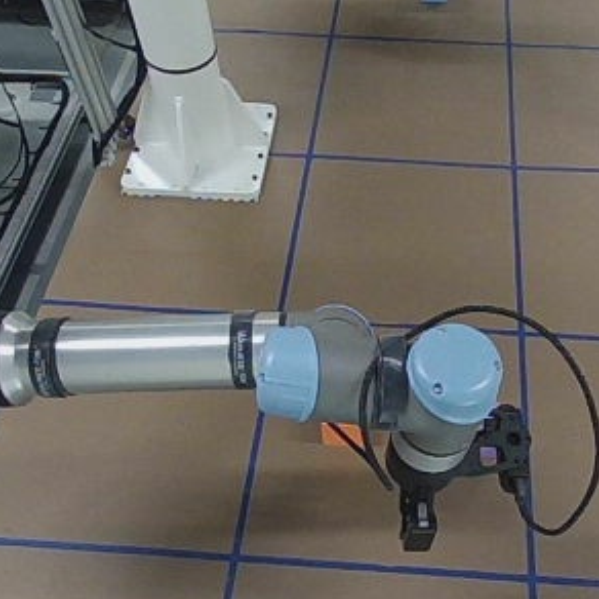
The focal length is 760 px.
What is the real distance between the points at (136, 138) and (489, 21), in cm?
84.8
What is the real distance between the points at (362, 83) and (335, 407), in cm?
118.0
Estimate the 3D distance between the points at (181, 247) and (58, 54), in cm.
37.9
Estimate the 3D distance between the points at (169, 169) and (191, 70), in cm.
22.0
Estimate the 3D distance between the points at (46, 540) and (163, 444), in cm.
19.9
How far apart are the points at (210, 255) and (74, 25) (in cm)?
43.5
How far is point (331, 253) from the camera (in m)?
1.334
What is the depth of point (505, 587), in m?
0.997
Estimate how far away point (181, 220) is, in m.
1.376
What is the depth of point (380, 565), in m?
1.014
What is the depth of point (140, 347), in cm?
72.0
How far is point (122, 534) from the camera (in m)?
1.036
